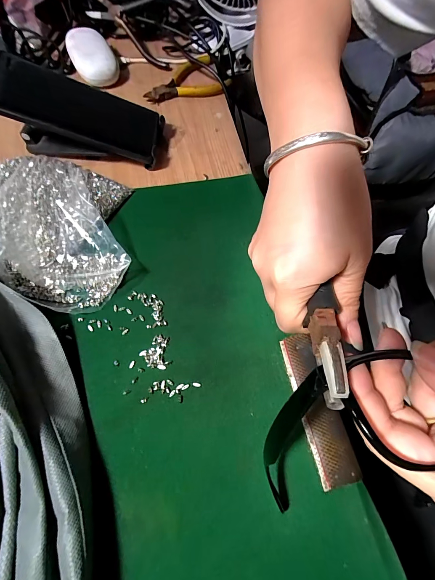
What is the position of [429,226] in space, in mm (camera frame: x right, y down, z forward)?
(225, -67, 307)

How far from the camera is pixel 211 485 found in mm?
221

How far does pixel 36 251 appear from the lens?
0.277m

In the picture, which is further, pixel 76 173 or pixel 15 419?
pixel 76 173

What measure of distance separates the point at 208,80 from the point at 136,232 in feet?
0.934

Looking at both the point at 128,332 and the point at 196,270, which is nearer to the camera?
the point at 128,332

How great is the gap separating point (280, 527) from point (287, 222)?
0.220 meters

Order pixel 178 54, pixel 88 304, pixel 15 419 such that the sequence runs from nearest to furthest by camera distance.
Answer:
1. pixel 15 419
2. pixel 88 304
3. pixel 178 54

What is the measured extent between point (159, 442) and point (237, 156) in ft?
1.059

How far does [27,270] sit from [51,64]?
13.10 inches

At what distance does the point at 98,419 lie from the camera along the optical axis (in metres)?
0.238

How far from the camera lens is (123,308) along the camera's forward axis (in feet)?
0.895

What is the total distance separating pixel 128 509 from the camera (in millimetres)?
213

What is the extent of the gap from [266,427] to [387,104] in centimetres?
107.3

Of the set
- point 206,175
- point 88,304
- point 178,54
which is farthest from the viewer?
point 178,54

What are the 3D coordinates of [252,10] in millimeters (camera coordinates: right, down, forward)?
(56, -448, 464)

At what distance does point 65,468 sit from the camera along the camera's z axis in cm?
19.8

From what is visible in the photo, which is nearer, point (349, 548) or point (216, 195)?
point (349, 548)

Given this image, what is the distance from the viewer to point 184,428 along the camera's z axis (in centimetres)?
23.7

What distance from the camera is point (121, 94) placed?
40.3 centimetres

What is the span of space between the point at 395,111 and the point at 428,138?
168 millimetres

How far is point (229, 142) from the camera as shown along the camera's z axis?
370 millimetres

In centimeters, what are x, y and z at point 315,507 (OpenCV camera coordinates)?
(7.4, 16.5, 21.9)
